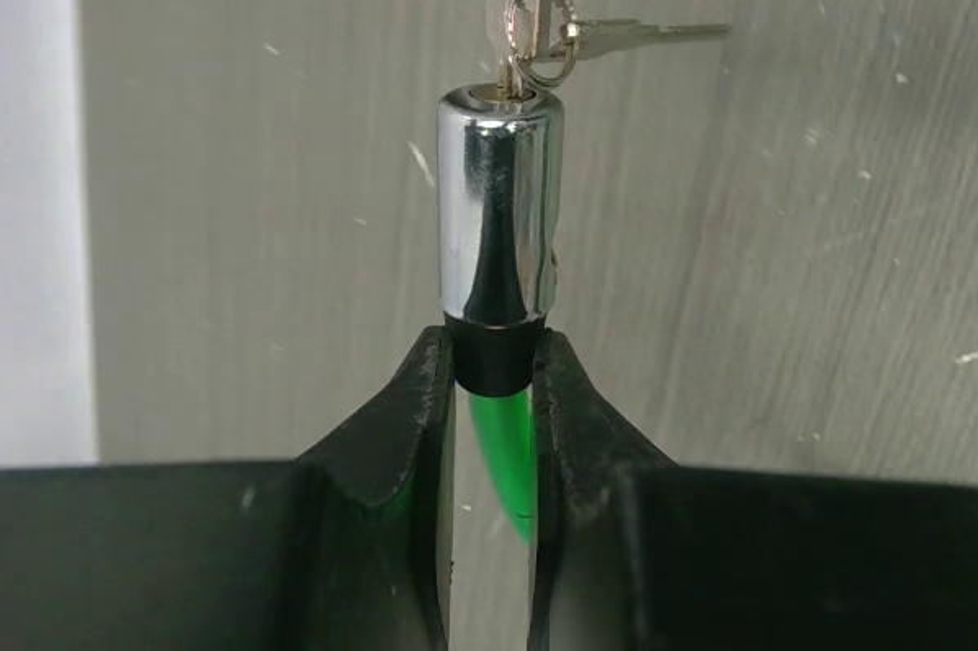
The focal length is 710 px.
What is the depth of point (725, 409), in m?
0.30
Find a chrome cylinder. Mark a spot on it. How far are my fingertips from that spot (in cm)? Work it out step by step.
Where the fingertips would meet: pixel (485, 348), depth ~ 14.9 cm
Chrome cylinder: pixel (499, 134), depth ~ 11.5 cm
Ahead = object depth - fingertip depth = 11.5 - 14.9 = -3.4 cm
Right of the fingertips ~ 0.3 cm
Down from the fingertips ~ -3.9 cm
Straight-line distance = sqrt(ahead**2 + right**2 + down**2) = sqrt((-3.4)**2 + 0.3**2 + (-3.9)**2) = 5.2 cm
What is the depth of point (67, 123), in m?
0.54
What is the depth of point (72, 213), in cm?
56.0
